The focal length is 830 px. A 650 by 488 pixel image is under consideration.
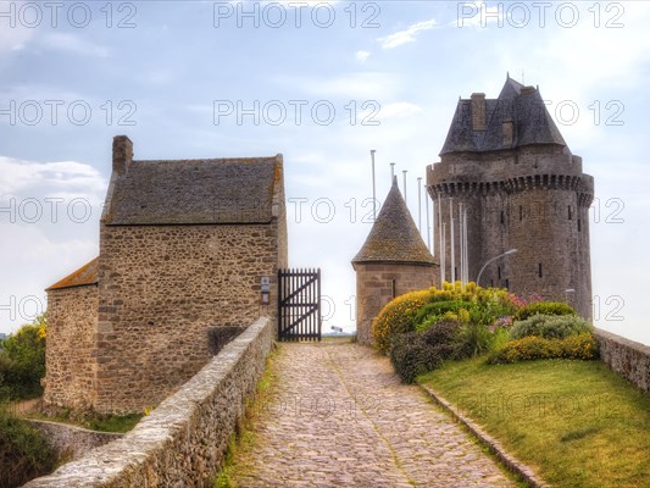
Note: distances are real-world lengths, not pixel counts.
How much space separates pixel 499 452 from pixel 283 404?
14.6 ft

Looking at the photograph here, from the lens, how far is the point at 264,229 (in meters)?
26.3

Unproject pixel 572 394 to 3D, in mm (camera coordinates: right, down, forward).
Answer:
(3658, 2226, 12168)

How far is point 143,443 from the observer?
6.01 metres

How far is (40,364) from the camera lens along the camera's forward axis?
36.1m

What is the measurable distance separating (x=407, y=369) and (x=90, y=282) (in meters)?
14.0

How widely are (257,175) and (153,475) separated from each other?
23.2 m

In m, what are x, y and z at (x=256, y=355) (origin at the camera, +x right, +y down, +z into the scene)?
(-1.22, 2.00, 14.82)

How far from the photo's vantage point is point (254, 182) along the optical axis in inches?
1113

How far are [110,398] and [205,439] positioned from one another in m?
19.6

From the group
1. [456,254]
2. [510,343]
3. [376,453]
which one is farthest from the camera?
[456,254]

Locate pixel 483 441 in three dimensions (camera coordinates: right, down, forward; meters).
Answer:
(2.10, 2.61, 10.91)

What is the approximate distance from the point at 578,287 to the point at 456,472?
48628 mm

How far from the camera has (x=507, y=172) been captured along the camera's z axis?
55.9 meters

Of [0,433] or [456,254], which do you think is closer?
[0,433]

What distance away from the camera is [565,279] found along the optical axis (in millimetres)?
54443

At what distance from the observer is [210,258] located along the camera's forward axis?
87.0 feet

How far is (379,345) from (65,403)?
12.5 m

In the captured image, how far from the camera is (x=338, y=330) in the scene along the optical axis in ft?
102

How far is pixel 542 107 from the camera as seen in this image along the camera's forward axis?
57.0 meters

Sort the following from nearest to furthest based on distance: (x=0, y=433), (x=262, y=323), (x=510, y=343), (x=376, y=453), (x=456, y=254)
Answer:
(x=376, y=453) < (x=510, y=343) < (x=262, y=323) < (x=0, y=433) < (x=456, y=254)

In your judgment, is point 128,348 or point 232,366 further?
point 128,348

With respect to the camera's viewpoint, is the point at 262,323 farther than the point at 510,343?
Yes
